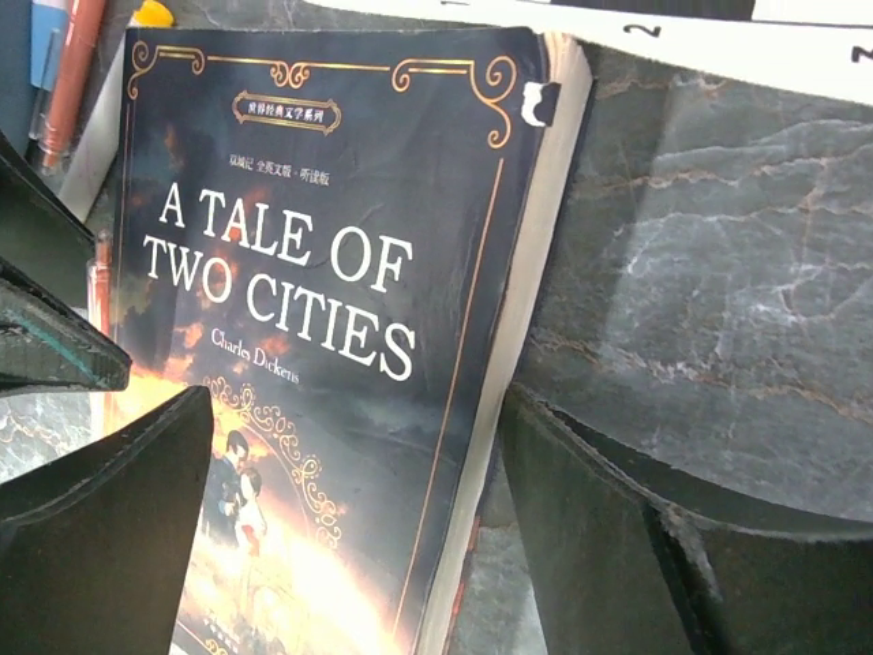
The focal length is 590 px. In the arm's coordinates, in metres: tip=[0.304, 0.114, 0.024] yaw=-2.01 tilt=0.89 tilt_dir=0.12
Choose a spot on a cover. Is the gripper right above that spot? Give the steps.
Cover: pixel (330, 149)
Spot straight below the gripper: (357, 395)
Error right in the picture: about -0.010 m
Error up in the picture: about 0.062 m
Picture right, in the arm's axes = (cos(yaw), sin(yaw)) = (cos(-2.01), sin(-2.01)) = (-0.425, -0.905)
Picture up, in the arm's axes = (-sin(yaw), cos(yaw)) = (0.905, -0.425)
Move = error right * picture right + error up * picture up = -0.010 * (-0.425, -0.905) + 0.062 * (0.905, -0.425) = (0.060, -0.017) m
Goal = tip + move = (0.304, 0.114) + (0.060, -0.017) = (0.364, 0.097) m
Length of the move = sqrt(0.060^2 + (-0.017)^2) = 0.062 m
Lined up (within 0.02 m)? 0.062 >= 0.02, so no
